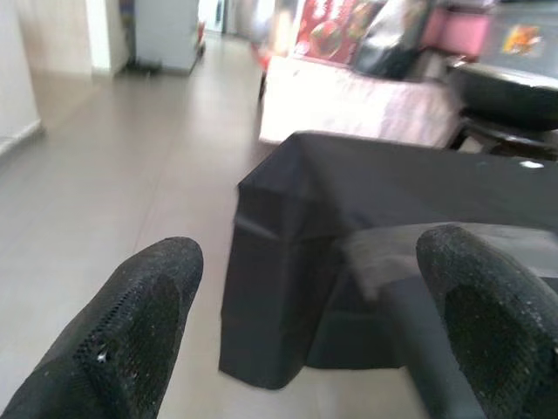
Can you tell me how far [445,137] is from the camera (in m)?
1.056

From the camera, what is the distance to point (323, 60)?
37.34 inches

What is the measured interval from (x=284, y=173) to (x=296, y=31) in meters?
0.616

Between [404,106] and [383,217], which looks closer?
[383,217]

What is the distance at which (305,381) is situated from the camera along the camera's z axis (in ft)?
2.857

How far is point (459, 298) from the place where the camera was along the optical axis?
8.0cm

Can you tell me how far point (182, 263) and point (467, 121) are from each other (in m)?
0.918

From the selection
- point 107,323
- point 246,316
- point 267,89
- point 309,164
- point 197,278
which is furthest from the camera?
point 267,89

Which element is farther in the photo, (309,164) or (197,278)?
(309,164)

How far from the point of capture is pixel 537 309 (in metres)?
0.062

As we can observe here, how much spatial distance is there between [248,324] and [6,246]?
2.906ft

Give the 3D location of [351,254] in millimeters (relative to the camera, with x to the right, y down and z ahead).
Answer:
(49, 33, 246)

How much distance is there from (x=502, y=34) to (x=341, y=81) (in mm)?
378

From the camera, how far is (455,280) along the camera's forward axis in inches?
3.23

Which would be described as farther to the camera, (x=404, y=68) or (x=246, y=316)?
(x=404, y=68)

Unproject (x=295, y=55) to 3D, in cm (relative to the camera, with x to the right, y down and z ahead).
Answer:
(3.8, -40.0, 93.9)

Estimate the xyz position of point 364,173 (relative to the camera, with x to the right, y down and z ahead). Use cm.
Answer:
(8.5, -3.4, 35.9)

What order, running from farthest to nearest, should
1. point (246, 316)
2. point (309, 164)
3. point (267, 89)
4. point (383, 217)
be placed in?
1. point (267, 89)
2. point (246, 316)
3. point (309, 164)
4. point (383, 217)

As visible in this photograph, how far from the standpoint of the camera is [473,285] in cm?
7.5

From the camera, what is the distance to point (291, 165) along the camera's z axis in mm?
444

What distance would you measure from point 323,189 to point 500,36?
777 millimetres

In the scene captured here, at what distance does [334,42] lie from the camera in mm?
928
